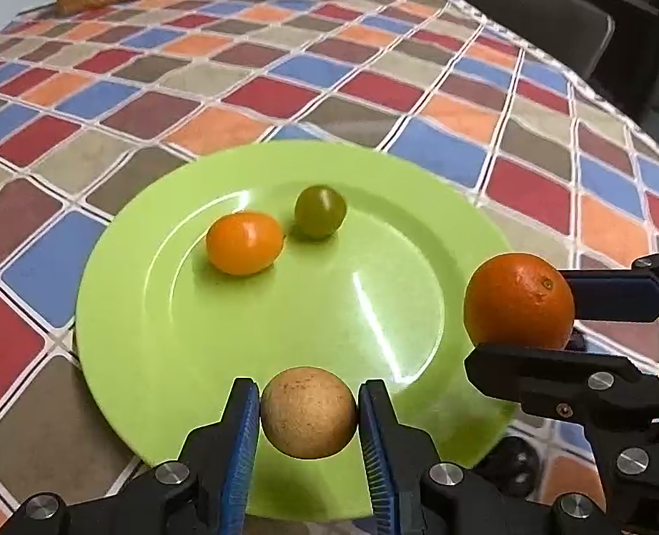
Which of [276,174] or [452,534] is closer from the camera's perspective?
[452,534]

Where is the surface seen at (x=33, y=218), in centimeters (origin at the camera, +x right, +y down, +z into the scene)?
(-18.9, -3.3, 23.5)

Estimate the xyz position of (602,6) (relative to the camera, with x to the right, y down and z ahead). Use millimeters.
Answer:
(1381, -1314, 1601)

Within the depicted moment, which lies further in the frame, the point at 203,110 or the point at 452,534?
the point at 203,110

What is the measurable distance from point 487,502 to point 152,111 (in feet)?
1.178

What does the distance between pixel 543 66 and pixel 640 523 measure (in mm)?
610

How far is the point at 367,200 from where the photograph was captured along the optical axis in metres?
0.252

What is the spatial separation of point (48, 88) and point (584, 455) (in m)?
0.534

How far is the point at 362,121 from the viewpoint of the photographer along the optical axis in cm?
33.5

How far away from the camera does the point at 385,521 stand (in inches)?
2.85

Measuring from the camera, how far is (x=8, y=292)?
0.644 ft

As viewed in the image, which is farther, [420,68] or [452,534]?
[420,68]

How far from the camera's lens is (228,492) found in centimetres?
7.1

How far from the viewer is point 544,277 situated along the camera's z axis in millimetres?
122

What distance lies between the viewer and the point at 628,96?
1135 mm

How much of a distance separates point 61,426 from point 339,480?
0.119 meters

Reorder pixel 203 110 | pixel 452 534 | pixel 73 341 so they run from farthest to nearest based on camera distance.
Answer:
pixel 203 110, pixel 73 341, pixel 452 534

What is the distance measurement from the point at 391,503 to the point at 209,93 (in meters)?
0.360

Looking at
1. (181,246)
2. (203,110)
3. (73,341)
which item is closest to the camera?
(73,341)

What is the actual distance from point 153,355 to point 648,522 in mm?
176

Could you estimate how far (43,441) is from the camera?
148 mm

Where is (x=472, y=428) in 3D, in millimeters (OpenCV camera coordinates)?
(56, 62, 156)

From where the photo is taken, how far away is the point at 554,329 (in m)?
0.119
